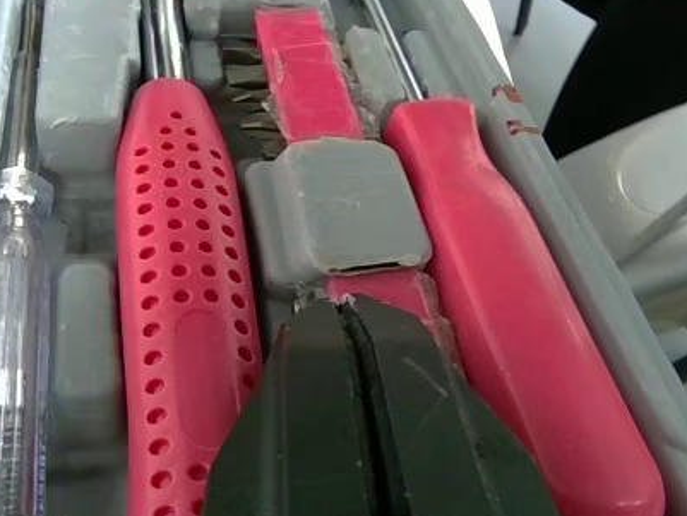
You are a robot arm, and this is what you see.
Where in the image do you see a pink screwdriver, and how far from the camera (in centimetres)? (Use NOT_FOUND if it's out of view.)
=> (511, 306), 10 centimetres
